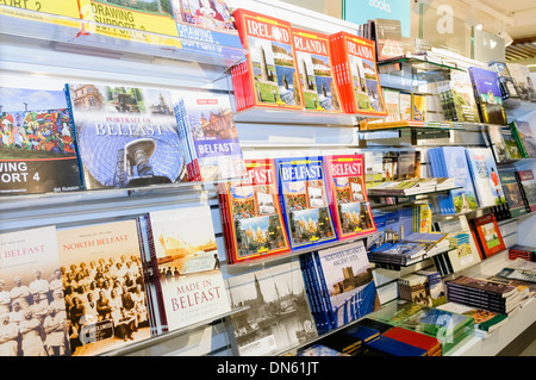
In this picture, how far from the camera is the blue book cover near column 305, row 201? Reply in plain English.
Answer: About 133 centimeters.
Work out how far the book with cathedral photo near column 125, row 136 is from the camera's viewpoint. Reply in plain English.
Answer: Looks like 104 centimeters.
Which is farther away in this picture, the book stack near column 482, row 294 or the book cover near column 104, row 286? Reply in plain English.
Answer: The book stack is farther.
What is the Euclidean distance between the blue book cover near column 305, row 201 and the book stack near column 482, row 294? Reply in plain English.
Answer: Best guess: 80 centimeters.
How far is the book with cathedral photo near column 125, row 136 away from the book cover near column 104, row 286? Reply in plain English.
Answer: I get 28 centimeters.
